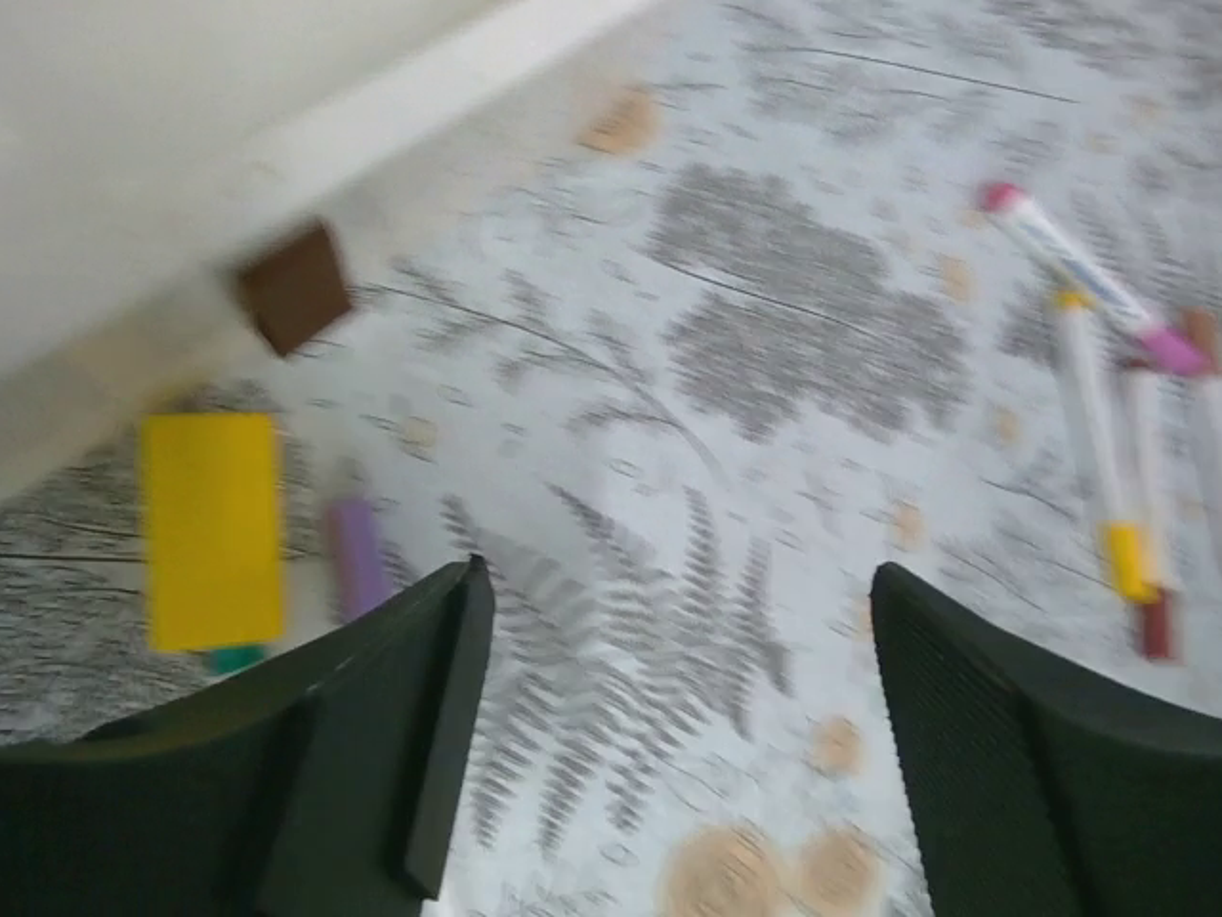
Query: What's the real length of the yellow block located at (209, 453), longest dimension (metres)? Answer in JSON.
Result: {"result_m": 0.049}
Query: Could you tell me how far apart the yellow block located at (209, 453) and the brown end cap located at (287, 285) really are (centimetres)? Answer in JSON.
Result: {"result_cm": 4.4}
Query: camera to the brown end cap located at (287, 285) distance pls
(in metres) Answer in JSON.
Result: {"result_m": 0.158}
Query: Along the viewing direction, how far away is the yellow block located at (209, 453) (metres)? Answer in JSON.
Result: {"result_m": 0.175}
